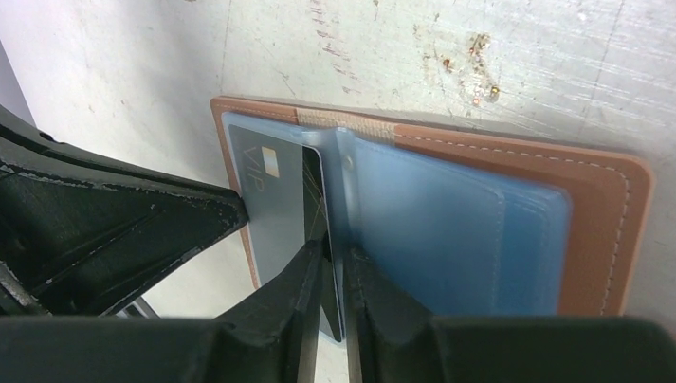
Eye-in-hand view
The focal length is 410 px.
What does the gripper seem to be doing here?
Handling a card at a holder's sleeve
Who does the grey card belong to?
The photo doesn't show that.
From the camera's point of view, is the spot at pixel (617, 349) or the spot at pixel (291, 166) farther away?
The spot at pixel (291, 166)
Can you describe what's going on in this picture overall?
A close-up view shows a brown stitched holder with bluish translucent sleeves lying open on a pale, scuffed surface. Dark gripper fingers reach in from the left and bottom, around a grey card marked "VIP" at one of the sleeves. A few small brownish stains dot the surface nearby.
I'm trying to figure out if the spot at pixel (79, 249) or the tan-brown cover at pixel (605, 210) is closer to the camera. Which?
The tan-brown cover at pixel (605, 210)
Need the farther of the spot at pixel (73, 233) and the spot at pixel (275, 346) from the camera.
The spot at pixel (73, 233)
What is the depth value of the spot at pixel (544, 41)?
~0.084 metres
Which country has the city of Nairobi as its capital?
Kenya
